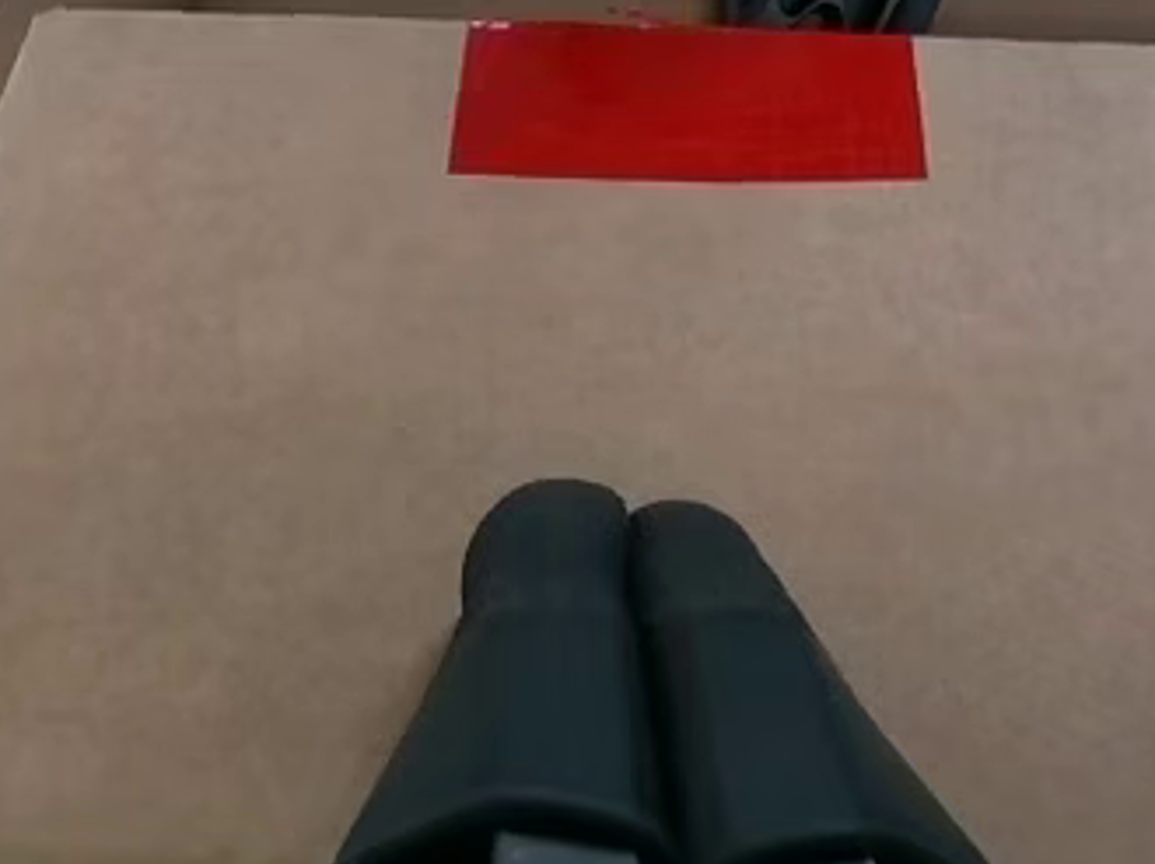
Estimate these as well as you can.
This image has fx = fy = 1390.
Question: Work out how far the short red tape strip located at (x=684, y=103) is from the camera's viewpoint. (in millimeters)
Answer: The depth is 130 mm.

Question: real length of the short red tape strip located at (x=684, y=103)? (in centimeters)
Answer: It's 4.3 cm long.

